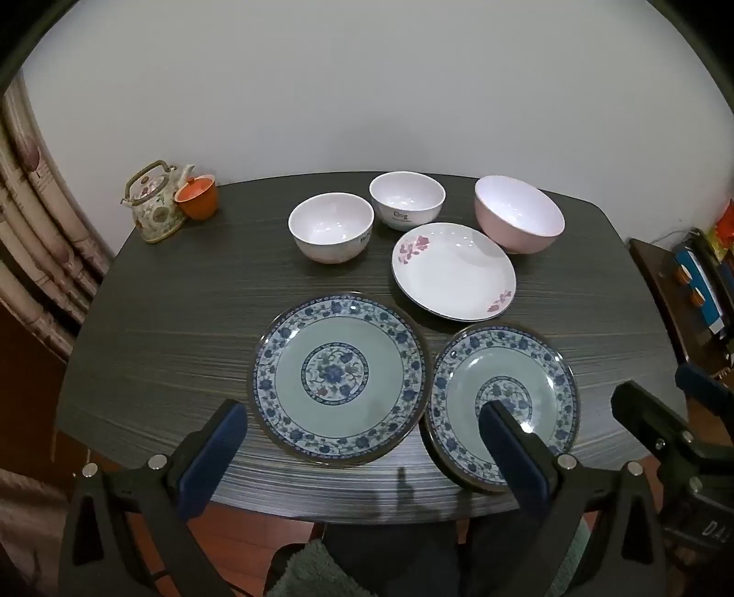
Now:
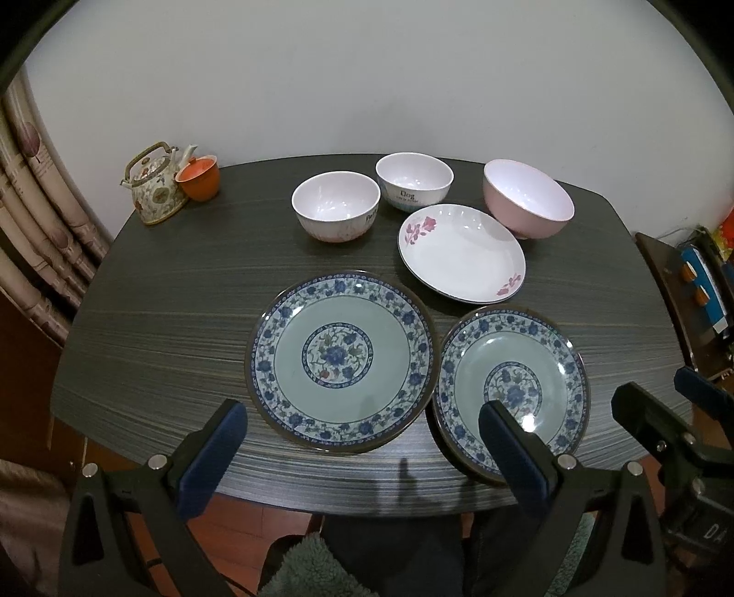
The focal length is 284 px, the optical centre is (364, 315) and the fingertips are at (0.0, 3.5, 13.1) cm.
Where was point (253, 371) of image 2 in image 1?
[255, 389]
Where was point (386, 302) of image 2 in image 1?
[380, 322]
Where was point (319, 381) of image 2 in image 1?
[318, 398]
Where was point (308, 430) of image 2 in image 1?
[308, 445]
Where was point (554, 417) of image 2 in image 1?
[545, 428]
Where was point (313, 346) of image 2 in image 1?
[311, 365]
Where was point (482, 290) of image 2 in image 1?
[473, 307]
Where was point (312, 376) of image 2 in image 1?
[311, 394]
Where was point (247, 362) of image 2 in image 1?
[249, 380]
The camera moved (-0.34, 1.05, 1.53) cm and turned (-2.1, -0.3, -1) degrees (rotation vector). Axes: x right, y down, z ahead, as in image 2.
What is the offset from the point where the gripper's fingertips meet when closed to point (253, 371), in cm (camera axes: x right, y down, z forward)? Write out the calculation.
In image 1: (255, 389)
Lens distortion: small
With the camera's turn undone = (255, 389) rotated by (2.1, 0.3, 1) degrees = (256, 376)
Shift in y = 376 - 371 = 5 px, too small to triangulate
Estimated depth ~ 26.5 cm
Right of the camera ~ -11.2 cm
Down from the camera ~ 5.6 cm
From the fingertips = (right, down, depth) - fingertips = (-11.2, 5.6, 26.5) - (0.0, 3.5, 13.1) = (-11.2, 2.1, 13.4) cm
Between the fingers? no
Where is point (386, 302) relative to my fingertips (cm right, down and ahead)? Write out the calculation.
In image 1: (380, 322)
Lens distortion: small
With the camera's turn undone = (380, 322) rotated by (2.1, 0.3, 1) degrees = (381, 312)
Shift in y = 312 - 302 = 10 px
Pixels from centre = 312 - 315 = -3 px
Depth = (focal length * move down - pixels from centre * move ahead) / shift = (284 * 1.05 - (-3) * 1.53) / 10 = (298.2 - (-4.59)) / 10 = 302.79 / 10 = 30.3 cm
Right of the camera = (x - centre x) * depth / focal length = (386 - 364) * 30.3 / 284 = 2.3 cm
Down from the camera = (y - centre y) * depth / focal length = (302 - 315) * 30.3 / 284 = -1.4 cm
From the fingertips = (right, down, depth) - fingertips = (2.3, -1.4, 30.3) - (0.0, 3.5, 13.1) = (2.3, -4.9, 17.2) cm
Between the fingers? no
